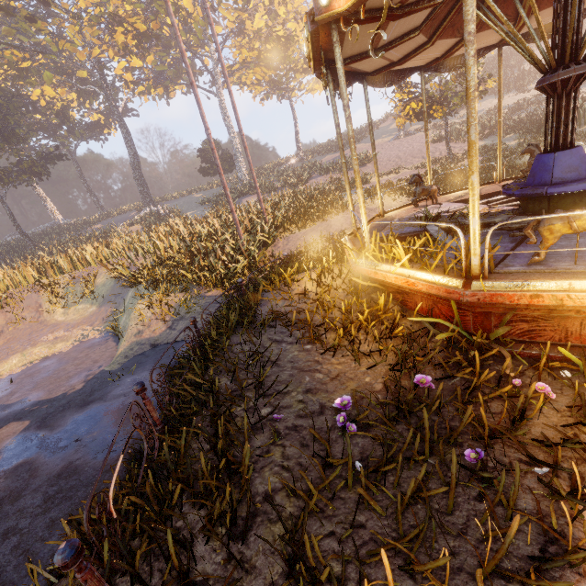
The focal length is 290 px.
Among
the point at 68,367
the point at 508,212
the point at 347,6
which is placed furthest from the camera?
the point at 68,367

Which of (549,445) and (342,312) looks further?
(342,312)

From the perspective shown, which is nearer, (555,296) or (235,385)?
(555,296)

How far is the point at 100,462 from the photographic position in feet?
15.7

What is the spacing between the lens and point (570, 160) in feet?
16.1

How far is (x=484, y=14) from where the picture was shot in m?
5.80

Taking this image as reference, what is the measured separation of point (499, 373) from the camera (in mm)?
3522

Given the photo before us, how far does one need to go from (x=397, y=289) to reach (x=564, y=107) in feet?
13.3

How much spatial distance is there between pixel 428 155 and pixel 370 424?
8.17m

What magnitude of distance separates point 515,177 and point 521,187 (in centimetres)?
437

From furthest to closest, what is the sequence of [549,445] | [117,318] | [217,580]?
1. [117,318]
2. [549,445]
3. [217,580]

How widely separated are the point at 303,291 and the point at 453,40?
244 inches

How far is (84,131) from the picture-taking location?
134ft

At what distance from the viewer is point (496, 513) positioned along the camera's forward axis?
2109 millimetres

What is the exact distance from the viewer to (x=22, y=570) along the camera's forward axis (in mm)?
3476

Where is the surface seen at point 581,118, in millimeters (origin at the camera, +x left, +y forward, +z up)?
(-15367, 15649, 9255)

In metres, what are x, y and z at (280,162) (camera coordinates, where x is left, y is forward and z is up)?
(1.87, 44.01, 19.57)

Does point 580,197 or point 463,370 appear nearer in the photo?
point 463,370

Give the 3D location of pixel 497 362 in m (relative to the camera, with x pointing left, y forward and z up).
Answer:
(-2.56, 3.69, -0.87)

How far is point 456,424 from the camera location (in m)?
2.95

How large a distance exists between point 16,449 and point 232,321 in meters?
4.81

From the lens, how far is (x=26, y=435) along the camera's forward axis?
598 cm

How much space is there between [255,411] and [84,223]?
52084 mm
